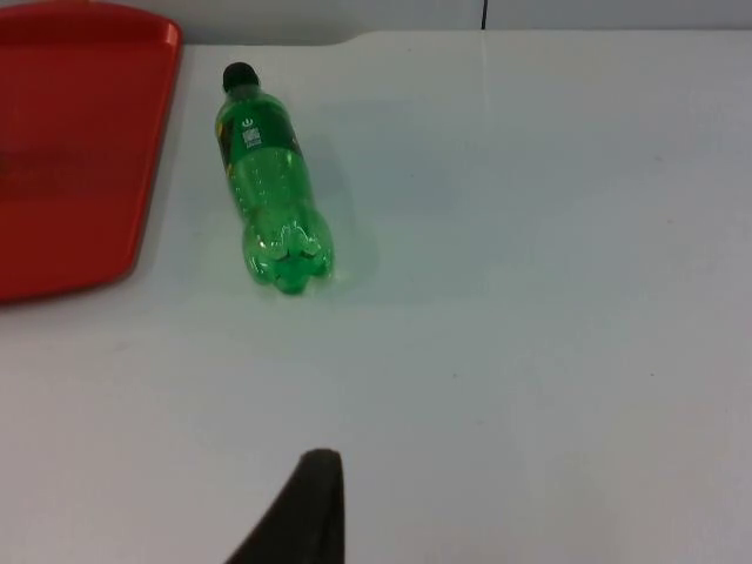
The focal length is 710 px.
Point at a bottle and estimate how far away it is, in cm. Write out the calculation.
Pixel: (288, 249)
Edges: (230, 187), (305, 168)
Apparent size = sqrt((305 - 230)**2 + (187 - 168)**2) = 77 px
Actual size ~ 5.6 cm
Depth = focal length * actual size / apparent size = 710 * 5.6 / 77 = 51.6 cm
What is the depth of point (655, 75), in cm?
66.7
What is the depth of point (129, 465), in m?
0.423
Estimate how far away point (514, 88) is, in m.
0.658
